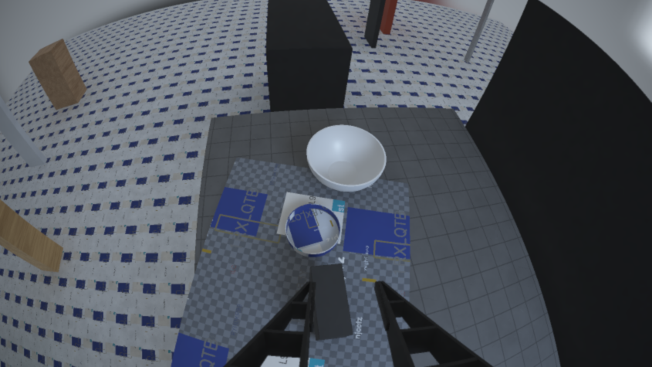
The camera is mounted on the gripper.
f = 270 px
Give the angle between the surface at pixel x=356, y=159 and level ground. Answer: 39 deg
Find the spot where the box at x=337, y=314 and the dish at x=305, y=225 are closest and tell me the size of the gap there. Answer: 4 centimeters
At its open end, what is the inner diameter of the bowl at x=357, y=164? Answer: 13 centimeters
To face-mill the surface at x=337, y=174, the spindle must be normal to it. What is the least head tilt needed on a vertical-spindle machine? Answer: 0 deg
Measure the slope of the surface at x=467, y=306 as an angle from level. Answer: 0 deg
